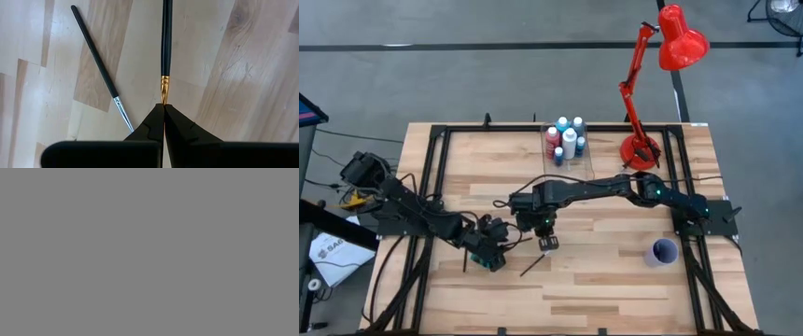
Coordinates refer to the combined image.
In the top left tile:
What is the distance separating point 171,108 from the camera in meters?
0.097

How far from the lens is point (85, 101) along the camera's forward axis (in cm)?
17.1

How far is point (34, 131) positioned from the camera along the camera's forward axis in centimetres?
19.6

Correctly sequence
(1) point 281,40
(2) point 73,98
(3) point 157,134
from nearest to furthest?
(3) point 157,134 → (1) point 281,40 → (2) point 73,98

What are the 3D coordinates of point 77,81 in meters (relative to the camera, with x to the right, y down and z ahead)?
(-0.081, -0.003, 0.170)

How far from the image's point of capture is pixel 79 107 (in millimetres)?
174

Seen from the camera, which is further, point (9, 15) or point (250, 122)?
point (9, 15)

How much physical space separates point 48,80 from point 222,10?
7.79 inches

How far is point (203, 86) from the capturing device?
137mm

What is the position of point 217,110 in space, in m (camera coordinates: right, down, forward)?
(0.061, 0.024, 0.136)

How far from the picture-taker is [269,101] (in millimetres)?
125

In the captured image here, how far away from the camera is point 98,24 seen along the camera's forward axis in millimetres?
155

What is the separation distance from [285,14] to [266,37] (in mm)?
20

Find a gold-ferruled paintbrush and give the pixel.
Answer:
(164, 44)

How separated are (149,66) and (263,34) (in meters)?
0.098

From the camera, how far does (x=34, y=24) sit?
0.577 feet

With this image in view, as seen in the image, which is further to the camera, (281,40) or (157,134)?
(281,40)

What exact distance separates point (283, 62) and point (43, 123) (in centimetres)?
26.0
